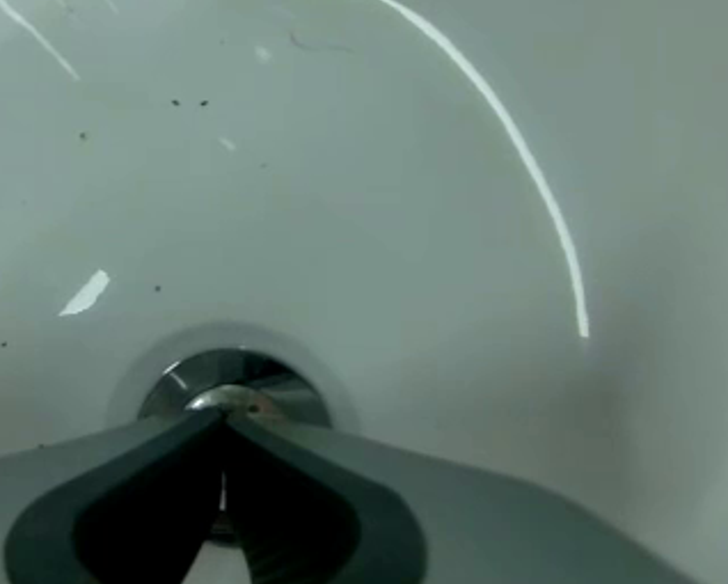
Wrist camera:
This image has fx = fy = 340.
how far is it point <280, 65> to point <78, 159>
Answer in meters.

0.095 m

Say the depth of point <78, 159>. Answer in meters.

0.102 m

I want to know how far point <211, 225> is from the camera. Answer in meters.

0.114 m

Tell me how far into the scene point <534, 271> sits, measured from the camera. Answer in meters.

0.132 m

